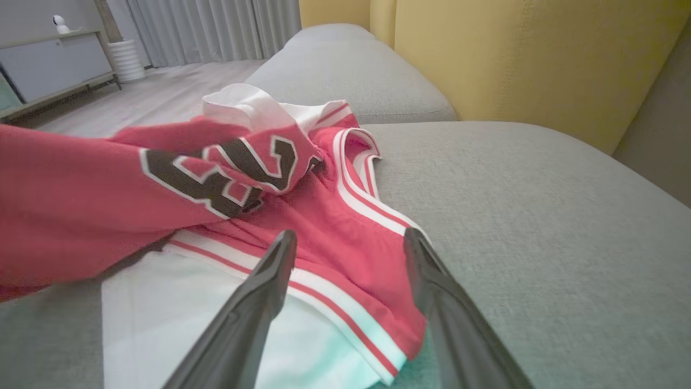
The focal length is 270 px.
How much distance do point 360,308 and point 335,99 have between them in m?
0.52

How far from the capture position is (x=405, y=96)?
0.57 metres

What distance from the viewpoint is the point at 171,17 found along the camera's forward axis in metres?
2.96

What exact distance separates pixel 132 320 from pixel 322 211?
13.2cm

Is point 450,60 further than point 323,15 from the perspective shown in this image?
No

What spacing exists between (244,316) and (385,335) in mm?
82

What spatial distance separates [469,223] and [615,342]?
10.3 centimetres

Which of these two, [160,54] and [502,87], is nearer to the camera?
[502,87]

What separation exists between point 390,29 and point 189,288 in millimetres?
1686

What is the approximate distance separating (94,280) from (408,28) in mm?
1251

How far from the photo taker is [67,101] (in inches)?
86.14

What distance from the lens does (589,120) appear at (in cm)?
48.5

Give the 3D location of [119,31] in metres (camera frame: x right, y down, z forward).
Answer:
(-2.305, -1.883, 2.572)

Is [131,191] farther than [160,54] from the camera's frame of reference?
No

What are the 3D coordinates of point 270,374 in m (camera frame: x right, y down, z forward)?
(-0.035, 0.074, 0.124)

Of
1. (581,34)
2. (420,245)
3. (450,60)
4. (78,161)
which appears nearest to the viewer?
(420,245)

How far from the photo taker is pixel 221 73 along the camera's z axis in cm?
270.1

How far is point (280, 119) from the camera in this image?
24.5cm

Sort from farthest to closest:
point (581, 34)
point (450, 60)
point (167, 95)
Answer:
point (167, 95)
point (450, 60)
point (581, 34)

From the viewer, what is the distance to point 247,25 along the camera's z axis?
9.972 ft

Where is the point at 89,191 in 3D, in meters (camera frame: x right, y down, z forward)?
(-0.137, -0.014, 0.138)

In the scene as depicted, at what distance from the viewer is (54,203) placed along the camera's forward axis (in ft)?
0.44

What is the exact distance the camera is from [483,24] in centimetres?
48.8
